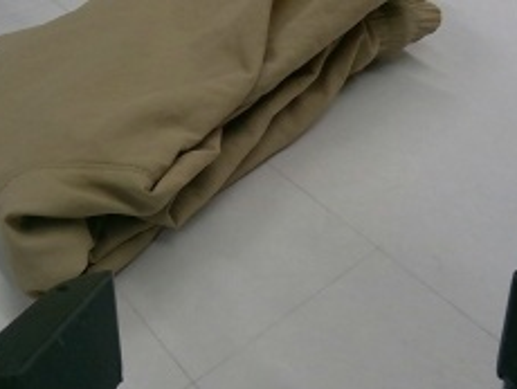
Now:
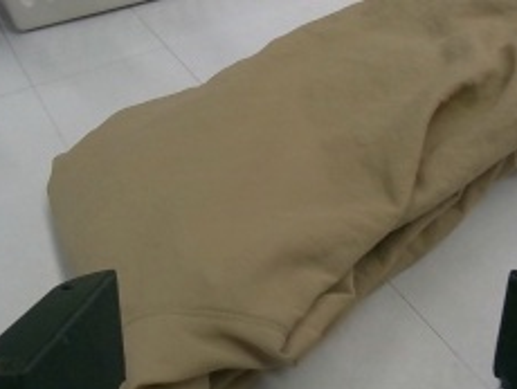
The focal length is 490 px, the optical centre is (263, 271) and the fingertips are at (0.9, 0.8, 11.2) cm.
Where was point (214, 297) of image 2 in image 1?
[81, 152]
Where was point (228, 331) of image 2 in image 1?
[96, 179]
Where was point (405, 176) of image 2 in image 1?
[255, 47]
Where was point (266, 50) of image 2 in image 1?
out of view
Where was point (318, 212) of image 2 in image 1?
[179, 84]
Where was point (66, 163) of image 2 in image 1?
out of view
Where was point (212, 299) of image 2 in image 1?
[79, 153]
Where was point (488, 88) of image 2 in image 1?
out of view
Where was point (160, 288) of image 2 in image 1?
[33, 152]
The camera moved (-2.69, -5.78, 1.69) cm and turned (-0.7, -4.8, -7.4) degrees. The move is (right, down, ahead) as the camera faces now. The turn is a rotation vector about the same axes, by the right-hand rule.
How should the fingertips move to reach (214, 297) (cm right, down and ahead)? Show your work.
Match in image 1: (81, 152)
Lens distortion: small
With the camera's turn undone = (81, 152) rotated by (0.7, 4.8, 7.4) degrees = (142, 129)
Shift in y = 129 - 297 = -168 px
Pixels from centre = 129 - 271 = -142 px
Depth = (focal length × move down - pixels from centre × move ahead) / shift = (490 × (-5.78) - (-142) × 1.69) / (-168) = (-2832.2 - (-239.98)) / (-168) = -2592.22 / (-168) = 15.4 cm
Right of the camera = (x - centre x) × depth / focal length = (214 - 263) × 15.4 / 490 = -1.5 cm
Down from the camera = (y - centre y) × depth / focal length = (297 - 271) × 15.4 / 490 = 0.8 cm
From the fingertips = (right, down, depth) - fingertips = (-1.5, 0.8, 15.4) - (0.9, 0.8, 11.2) = (-2.4, 0.0, 4.2) cm
If I closed now, would that point be between the fingertips? no
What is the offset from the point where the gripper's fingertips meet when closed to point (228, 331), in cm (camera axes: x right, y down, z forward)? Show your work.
Match in image 1: (96, 179)
Lens distortion: small
With the camera's turn undone = (96, 179) rotated by (0.7, 4.8, 7.4) degrees = (153, 157)
Shift in y = 157 - 331 = -174 px
Pixels from centre = 157 - 271 = -114 px
Depth = (focal length × move down - pixels from centre × move ahead) / shift = (490 × (-5.78) - (-114) × 1.69) / (-174) = (-2832.2 - (-192.66)) / (-174) = -2639.54 / (-174) = 15.2 cm
Right of the camera = (x - centre x) × depth / focal length = (228 - 263) × 15.2 / 490 = -1.1 cm
Down from the camera = (y - centre y) × depth / focal length = (331 - 271) × 15.2 / 490 = 1.9 cm
From the fingertips = (right, down, depth) - fingertips = (-1.1, 1.9, 15.2) - (0.9, 0.8, 11.2) = (-2.0, 1.1, 4.0) cm
If I closed now, would that point be between the fingertips? no
